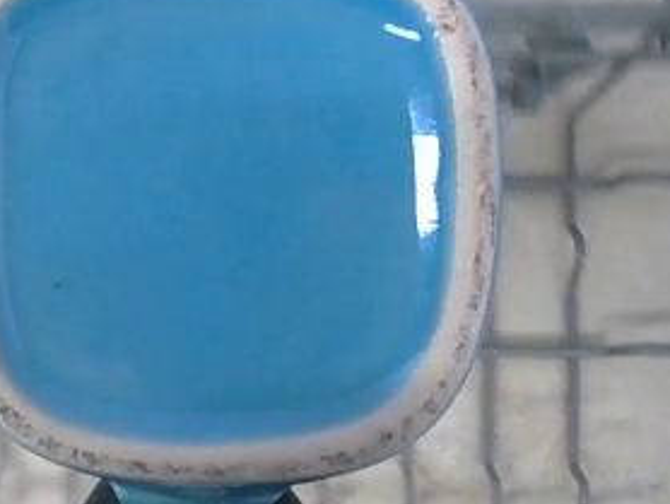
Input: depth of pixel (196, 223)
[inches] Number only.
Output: 3.2
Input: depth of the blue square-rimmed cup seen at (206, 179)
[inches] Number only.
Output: 3.2
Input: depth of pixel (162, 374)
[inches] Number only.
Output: 3.2
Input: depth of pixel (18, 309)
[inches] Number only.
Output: 3.1
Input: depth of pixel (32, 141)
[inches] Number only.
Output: 3.2
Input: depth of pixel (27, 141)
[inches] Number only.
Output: 3.2
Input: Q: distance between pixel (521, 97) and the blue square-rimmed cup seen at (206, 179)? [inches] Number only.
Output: 11.1
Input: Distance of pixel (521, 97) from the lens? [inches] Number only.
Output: 13.8
